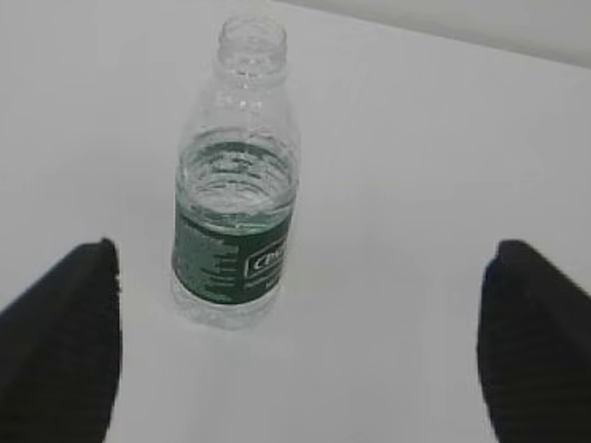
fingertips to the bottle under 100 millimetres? no
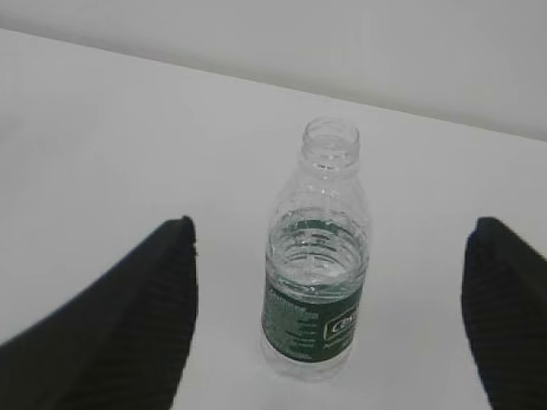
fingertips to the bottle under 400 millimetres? yes
